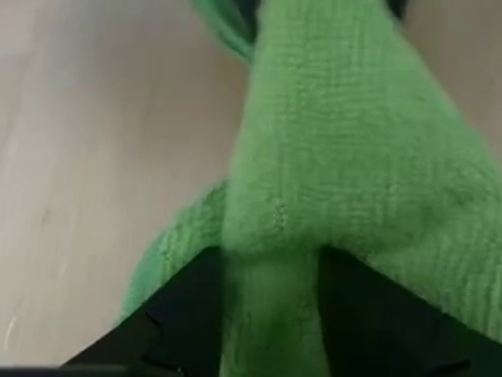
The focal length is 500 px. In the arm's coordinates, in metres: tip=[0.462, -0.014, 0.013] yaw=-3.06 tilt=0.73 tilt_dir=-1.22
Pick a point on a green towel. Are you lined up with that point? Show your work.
Green towel: at (343, 172)
Where the gripper would land if it went straight down: (270, 279)
Error right in the image ≈ 0.018 m
Error up in the image ≈ 0.020 m
Image right, in the arm's axes = (cos(yaw), sin(yaw)) = (cos(-3.06), sin(-3.06)) = (-0.997, -0.082)
Image up, in the arm's axes = (-sin(yaw), cos(yaw)) = (0.082, -0.997)
Move = error right × image right + error up × image up = 0.018 × (-0.997, -0.082) + 0.020 × (0.082, -0.997) = (-0.016, -0.021) m
Target = tip + move = (0.462, -0.014) + (-0.016, -0.021) = (0.446, -0.035) m
Distance to move = √((-0.016)² + (-0.021)²) = 0.026 m
Lined up (within 0.02 m)? 0.026 ≥ 0.02, so no
